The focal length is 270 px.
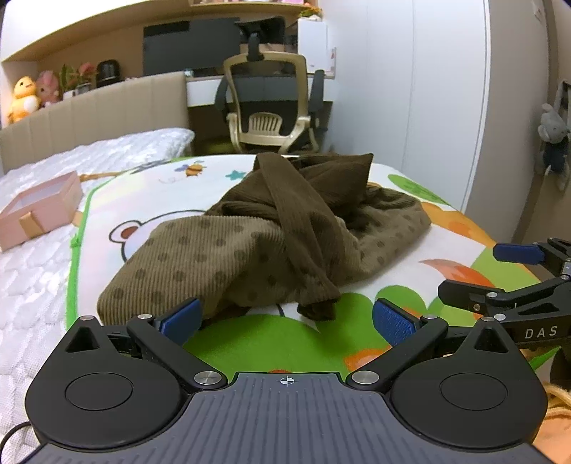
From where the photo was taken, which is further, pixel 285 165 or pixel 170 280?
pixel 285 165

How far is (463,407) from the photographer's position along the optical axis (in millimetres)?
42

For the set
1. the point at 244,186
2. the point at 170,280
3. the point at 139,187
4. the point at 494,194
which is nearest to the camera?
the point at 170,280

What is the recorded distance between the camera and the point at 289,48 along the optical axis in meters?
1.601

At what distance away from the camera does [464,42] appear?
55.1cm

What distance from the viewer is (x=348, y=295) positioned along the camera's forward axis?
0.273 m

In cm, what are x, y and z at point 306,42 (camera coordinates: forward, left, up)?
(142.7, -14.9, 129.7)

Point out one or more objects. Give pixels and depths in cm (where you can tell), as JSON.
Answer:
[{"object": "colourful cartoon-print mat", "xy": [250, 343], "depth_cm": 22.3}, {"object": "white wardrobe", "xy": [410, 89], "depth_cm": 89.8}, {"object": "pink gift box", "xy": [39, 211]}, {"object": "crumpled brown ribbed garment", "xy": [271, 228], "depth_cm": 23.9}]

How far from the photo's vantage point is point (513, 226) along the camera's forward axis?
0.941 meters

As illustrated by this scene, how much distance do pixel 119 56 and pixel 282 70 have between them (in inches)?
50.78

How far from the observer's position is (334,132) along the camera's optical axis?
1.676 meters

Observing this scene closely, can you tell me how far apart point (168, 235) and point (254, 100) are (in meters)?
1.443

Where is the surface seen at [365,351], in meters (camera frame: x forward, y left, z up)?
(0.216, -0.073, -0.103)

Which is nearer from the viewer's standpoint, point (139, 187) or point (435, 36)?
point (139, 187)

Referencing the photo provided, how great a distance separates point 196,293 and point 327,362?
123 mm

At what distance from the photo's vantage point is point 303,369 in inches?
7.90

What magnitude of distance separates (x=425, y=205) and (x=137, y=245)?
50.0 cm

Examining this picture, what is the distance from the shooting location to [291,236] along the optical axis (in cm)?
20.9
